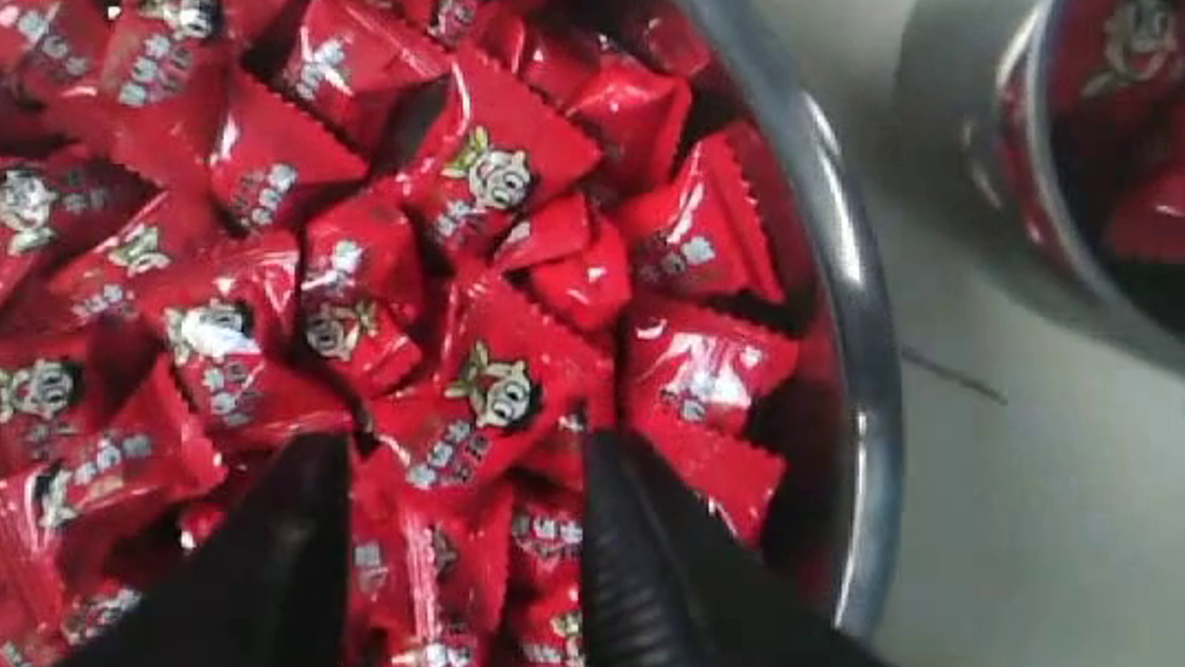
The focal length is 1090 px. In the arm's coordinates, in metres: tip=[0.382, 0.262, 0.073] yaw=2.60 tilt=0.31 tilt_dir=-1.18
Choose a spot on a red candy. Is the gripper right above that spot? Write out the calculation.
Red candy: at (701, 364)
Going straight down, the gripper lands at: (558, 345)
Offset right in the image: about 0.023 m
Offset up in the image: about -0.004 m
Image right, in the arm's axes = (cos(yaw), sin(yaw)) = (cos(2.60), sin(2.60)) = (-0.857, 0.516)
Image up, in the arm's axes = (-sin(yaw), cos(yaw)) = (-0.516, -0.857)
Move = offset right * image right + offset up * image up = 0.023 * (-0.857, 0.516) + (-0.004) * (-0.516, -0.857) = (-0.018, 0.015) m
New position = tip + move = (0.382, 0.262) + (-0.018, 0.015) = (0.364, 0.277) m
Length of the move = sqrt((-0.018)^2 + 0.015^2) = 0.023 m
Lined up (within 0.02 m)? 0.023 >= 0.02, so no
